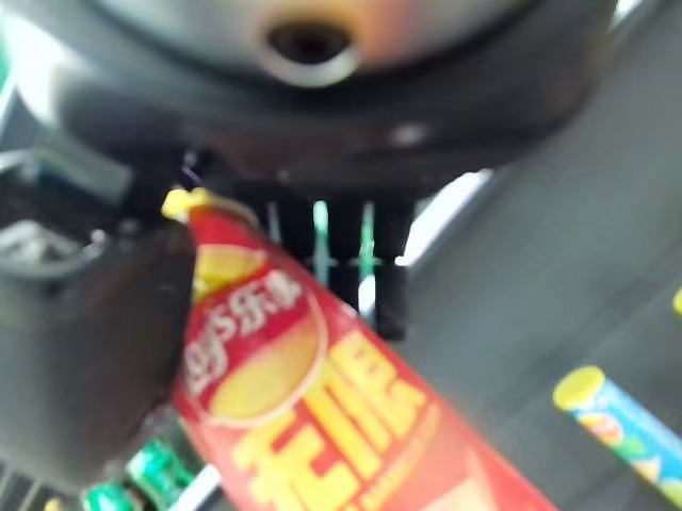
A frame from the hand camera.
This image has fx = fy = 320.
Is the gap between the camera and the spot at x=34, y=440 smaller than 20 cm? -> yes
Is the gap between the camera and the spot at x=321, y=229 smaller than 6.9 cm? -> no
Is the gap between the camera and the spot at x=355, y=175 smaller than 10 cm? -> yes
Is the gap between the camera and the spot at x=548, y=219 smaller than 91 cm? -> yes
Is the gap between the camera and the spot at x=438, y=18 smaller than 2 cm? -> no
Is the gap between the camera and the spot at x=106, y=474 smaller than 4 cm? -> no
